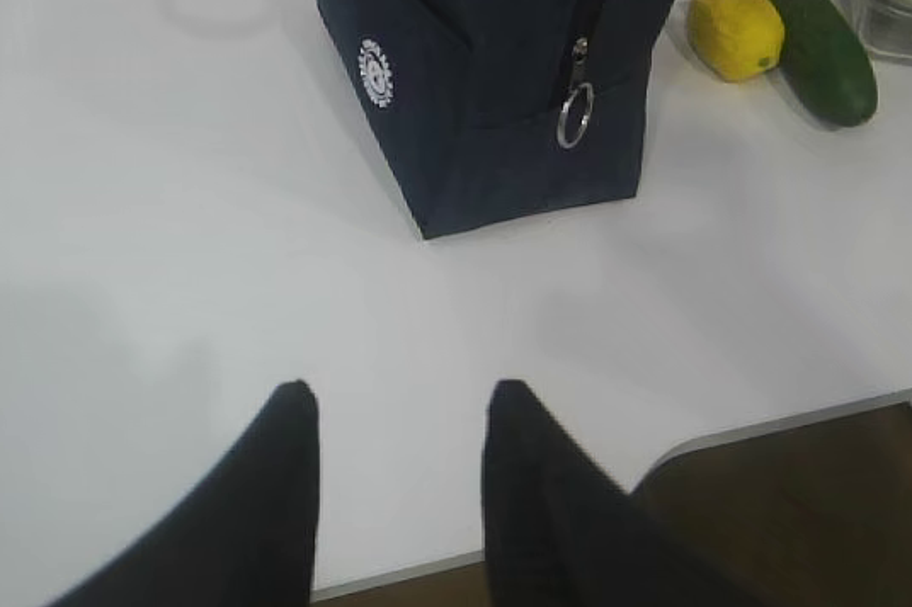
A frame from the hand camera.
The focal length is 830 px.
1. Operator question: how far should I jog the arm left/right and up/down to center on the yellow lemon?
I'd say 19.1 cm right and 0.8 cm up.
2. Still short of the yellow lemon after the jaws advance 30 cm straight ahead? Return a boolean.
true
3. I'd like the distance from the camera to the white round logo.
Its depth is about 40.6 cm.
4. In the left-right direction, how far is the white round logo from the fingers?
Looks like 0.9 cm left.
